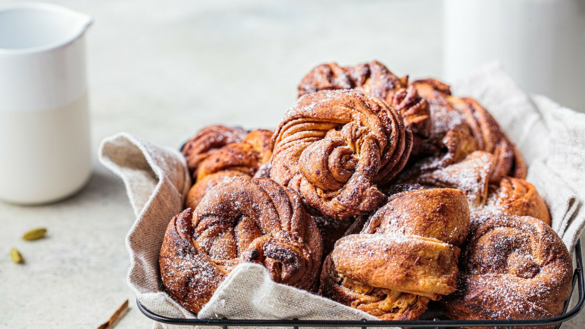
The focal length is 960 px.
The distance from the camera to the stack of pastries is 54.1 centimetres.
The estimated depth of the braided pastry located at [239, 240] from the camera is 55.1 centimetres.
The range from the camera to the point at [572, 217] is 60.8 centimetres.
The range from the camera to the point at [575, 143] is 63.5 centimetres.
